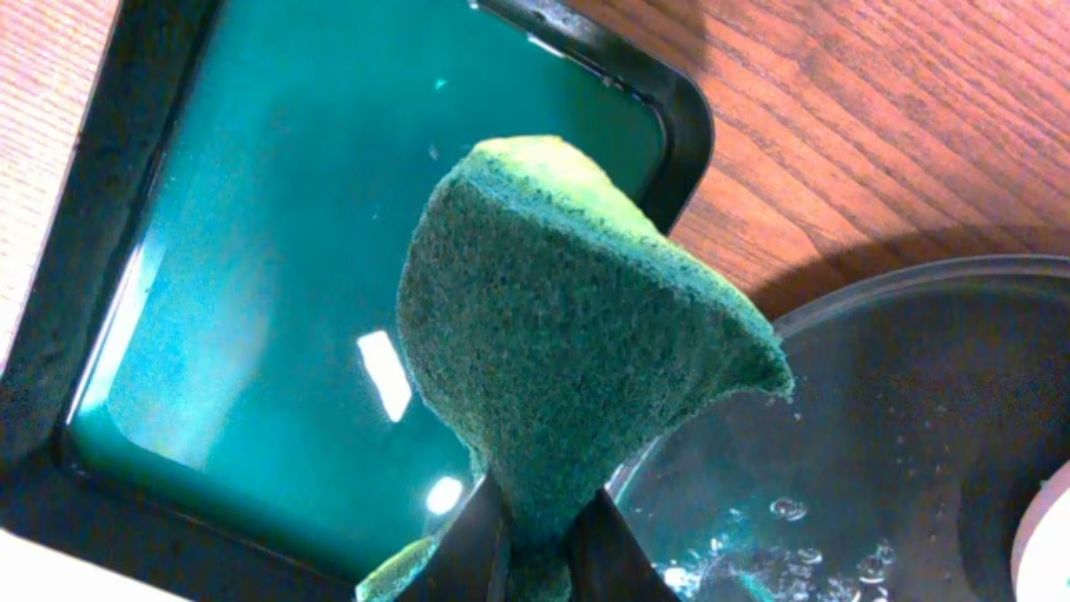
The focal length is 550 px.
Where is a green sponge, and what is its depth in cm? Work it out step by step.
Pixel: (580, 336)
Endpoints: (427, 206), (634, 451)
Size in pixels = sqrt((634 - 427)**2 + (451 - 206)**2) = 321 px
Actual size ~ 4.8 cm
Depth = focal length * actual size / size in pixels = 550 * 4.8 / 321 = 8.2 cm
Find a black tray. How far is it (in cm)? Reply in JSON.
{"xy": [87, 517], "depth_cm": 23.2}
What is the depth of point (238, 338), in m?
0.233
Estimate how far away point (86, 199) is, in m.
0.187
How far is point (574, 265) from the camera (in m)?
0.074
